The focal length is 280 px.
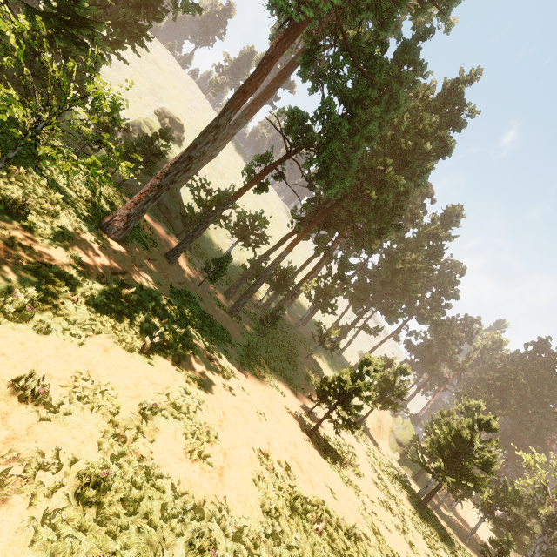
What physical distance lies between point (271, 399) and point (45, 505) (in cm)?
1403

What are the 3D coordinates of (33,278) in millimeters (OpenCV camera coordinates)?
(-7051, -13, 8016)

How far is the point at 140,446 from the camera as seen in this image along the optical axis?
6.04 m

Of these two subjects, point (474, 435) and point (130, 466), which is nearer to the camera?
point (130, 466)

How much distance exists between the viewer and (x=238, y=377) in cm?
1495

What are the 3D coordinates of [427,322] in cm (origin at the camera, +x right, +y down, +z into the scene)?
(2735, 805, 5103)

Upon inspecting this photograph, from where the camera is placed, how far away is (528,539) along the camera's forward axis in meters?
34.1

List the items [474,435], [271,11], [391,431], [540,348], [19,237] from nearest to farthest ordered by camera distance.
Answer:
[19,237]
[271,11]
[474,435]
[391,431]
[540,348]

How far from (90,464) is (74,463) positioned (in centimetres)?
28

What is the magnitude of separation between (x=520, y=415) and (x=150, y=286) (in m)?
77.5

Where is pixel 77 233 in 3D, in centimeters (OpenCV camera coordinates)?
(-829, -185, 1152)

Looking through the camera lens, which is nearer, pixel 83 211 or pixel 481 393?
pixel 83 211

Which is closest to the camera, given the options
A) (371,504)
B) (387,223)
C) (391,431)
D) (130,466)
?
(130,466)

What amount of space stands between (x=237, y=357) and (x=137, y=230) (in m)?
10.3

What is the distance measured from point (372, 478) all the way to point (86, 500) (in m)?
19.7

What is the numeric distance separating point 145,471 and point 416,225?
46.4 metres

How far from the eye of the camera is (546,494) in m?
27.8

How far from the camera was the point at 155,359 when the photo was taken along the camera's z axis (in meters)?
9.63

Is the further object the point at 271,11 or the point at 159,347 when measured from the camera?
the point at 271,11

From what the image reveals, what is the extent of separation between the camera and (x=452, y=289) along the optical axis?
53.3 metres

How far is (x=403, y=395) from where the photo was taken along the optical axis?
3069 centimetres

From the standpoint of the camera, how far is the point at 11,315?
6.55 meters

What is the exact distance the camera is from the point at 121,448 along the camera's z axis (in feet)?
18.2
